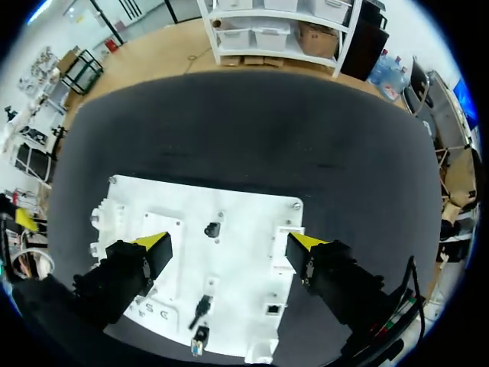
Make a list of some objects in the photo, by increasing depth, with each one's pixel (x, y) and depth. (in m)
black cable connector: [203, 306]; 0.131 m
white plastic board: [228, 247]; 0.175 m
brown cardboard box: [277, 62]; 1.060 m
brown cardboard box: [247, 60]; 1.106 m
brown cardboard box: [233, 60]; 1.142 m

